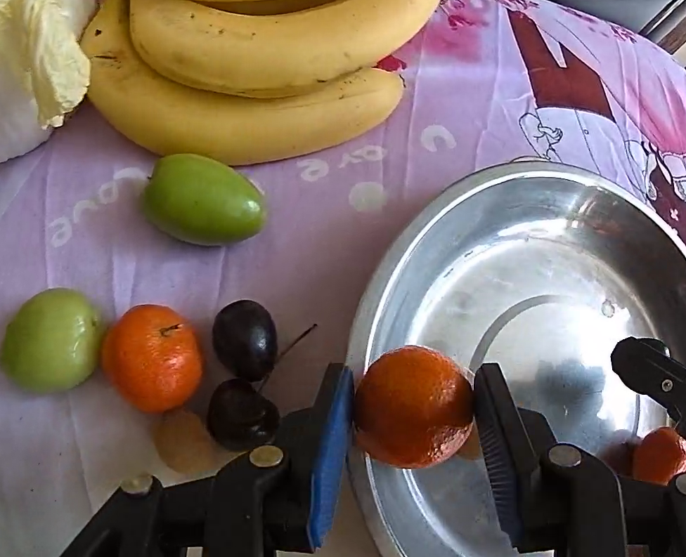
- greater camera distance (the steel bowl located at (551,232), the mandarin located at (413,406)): steel bowl
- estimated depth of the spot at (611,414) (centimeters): 19.3
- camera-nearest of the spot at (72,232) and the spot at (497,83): spot at (72,232)
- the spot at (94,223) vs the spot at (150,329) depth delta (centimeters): 3.3
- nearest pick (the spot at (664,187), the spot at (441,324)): spot at (441,324)
